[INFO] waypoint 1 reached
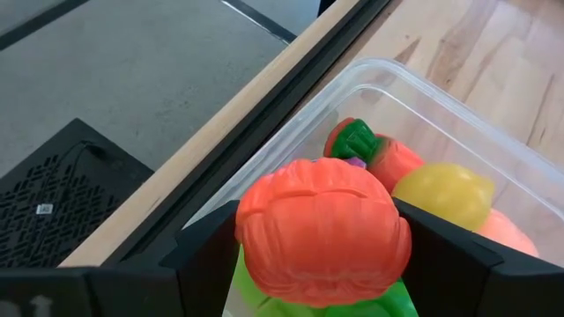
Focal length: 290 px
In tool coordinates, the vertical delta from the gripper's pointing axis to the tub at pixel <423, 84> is 4.1 cm up.
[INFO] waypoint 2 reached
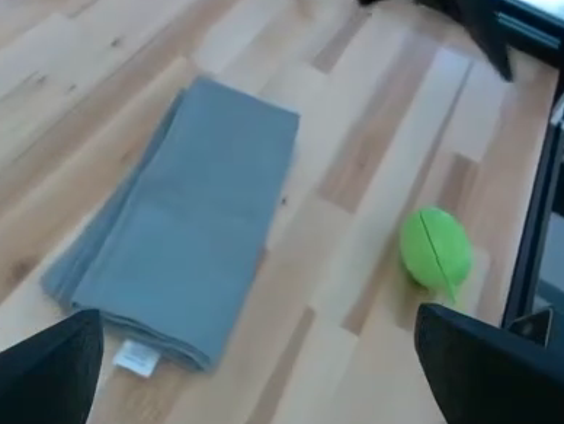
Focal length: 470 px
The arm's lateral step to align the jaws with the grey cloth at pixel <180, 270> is 3.4 cm to the left.
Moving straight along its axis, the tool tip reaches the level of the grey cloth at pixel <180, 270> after 20.7 cm.
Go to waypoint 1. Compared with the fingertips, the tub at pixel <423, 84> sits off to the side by 7.0 cm to the right.
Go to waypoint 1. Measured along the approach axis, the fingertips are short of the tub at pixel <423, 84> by 7.4 cm.
